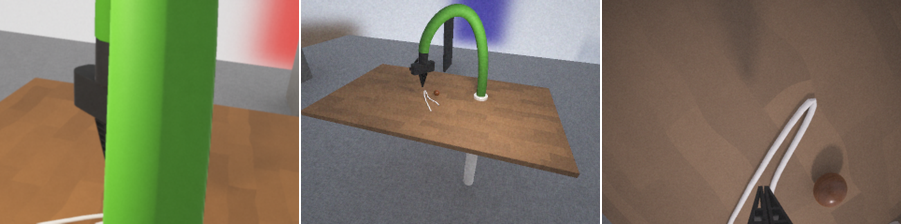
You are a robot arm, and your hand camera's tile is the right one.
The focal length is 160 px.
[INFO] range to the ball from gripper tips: 8 centimeters
